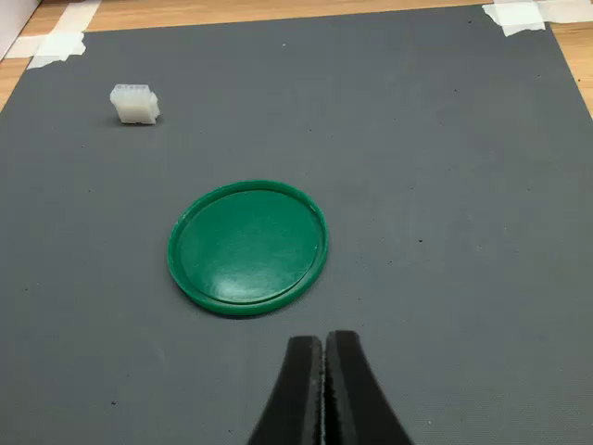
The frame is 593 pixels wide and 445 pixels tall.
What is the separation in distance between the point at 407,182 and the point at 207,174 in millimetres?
123

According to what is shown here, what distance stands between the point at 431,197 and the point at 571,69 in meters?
0.150

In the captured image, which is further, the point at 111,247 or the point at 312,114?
the point at 312,114

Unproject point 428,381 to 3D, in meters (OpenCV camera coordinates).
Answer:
(0.058, 0.070, 0.251)

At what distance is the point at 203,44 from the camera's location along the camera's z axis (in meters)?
0.446

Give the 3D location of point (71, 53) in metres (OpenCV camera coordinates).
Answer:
(-0.183, -0.138, 0.460)

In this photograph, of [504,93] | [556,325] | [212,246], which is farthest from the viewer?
[504,93]

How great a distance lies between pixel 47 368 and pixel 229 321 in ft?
0.296

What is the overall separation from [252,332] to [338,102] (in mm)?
180

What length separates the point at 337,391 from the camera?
92 mm

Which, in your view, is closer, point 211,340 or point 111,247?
point 211,340

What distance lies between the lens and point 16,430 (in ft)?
0.846

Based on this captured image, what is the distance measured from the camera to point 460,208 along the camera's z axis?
31.2 cm

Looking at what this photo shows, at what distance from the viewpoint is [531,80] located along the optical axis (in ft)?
1.233

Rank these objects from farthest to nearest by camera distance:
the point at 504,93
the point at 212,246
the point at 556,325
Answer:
the point at 504,93
the point at 212,246
the point at 556,325

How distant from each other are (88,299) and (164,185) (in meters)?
0.086

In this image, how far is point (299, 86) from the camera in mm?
400

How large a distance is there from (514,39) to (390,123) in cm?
12.4

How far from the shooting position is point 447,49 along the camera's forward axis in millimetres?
408

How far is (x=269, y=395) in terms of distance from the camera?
255 millimetres

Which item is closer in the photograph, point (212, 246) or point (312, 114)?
point (212, 246)

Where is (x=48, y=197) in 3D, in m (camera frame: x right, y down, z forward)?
(-0.156, -0.016, 0.354)

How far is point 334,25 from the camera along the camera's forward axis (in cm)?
44.4
